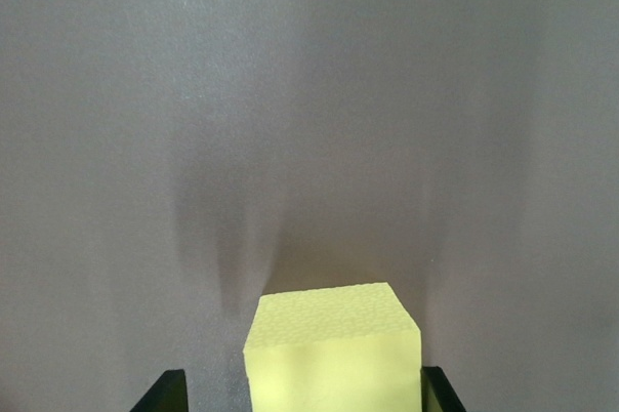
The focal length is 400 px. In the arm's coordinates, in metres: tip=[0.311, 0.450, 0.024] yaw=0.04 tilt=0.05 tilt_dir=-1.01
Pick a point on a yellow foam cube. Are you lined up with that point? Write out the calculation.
Yellow foam cube: pixel (333, 354)
Going straight down, the gripper lands at: (304, 374)
Error right in the picture: about 0.011 m
Error up in the picture: about 0.025 m
Picture right, in the arm's axes = (cos(yaw), sin(yaw)) = (cos(0.04), sin(0.04)) = (0.999, 0.040)
Picture up, in the arm's axes = (-sin(yaw), cos(yaw)) = (-0.040, 0.999)
Move = error right * picture right + error up * picture up = 0.011 * (0.999, 0.040) + 0.025 * (-0.040, 0.999) = (0.010, 0.025) m
Goal = tip + move = (0.311, 0.450) + (0.010, 0.025) = (0.321, 0.475) m
Distance to move = sqrt(0.010^2 + 0.025^2) = 0.027 m
Lined up (within 0.02 m)? 0.027 >= 0.02, so no
